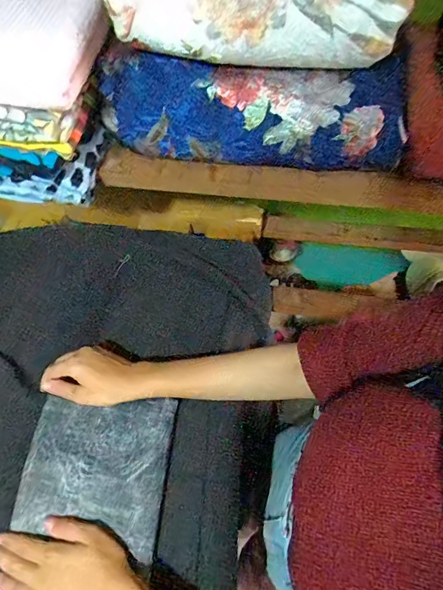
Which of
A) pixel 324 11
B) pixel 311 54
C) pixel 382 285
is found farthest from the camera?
pixel 382 285

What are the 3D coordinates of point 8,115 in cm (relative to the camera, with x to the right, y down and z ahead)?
(-18.5, -15.6, 32.1)

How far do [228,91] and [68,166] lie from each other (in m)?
0.172

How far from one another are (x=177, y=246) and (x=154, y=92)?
0.266 metres

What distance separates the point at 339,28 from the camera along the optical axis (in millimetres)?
279

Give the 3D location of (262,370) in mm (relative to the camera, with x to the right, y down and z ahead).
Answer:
(48, 88, 434)

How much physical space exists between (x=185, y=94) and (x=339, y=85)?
0.137m

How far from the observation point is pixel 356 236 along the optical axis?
2.071 ft

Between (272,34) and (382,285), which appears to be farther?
(382,285)

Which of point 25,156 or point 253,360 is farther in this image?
point 253,360

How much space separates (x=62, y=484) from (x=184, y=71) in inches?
17.41

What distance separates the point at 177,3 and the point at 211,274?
0.356m

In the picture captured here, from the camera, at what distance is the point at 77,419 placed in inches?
17.67

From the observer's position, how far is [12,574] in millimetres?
372

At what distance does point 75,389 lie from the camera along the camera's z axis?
1.454 ft

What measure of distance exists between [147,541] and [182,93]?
1.464 feet

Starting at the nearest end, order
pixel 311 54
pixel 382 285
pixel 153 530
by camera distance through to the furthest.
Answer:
1. pixel 311 54
2. pixel 153 530
3. pixel 382 285

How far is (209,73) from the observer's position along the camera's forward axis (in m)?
0.328

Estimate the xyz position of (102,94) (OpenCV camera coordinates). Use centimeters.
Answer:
(-11.5, -19.3, 35.8)

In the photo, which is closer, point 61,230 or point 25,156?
point 25,156

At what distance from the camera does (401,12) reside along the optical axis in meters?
0.271

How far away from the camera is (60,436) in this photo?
439mm

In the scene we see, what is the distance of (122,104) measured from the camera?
349 millimetres
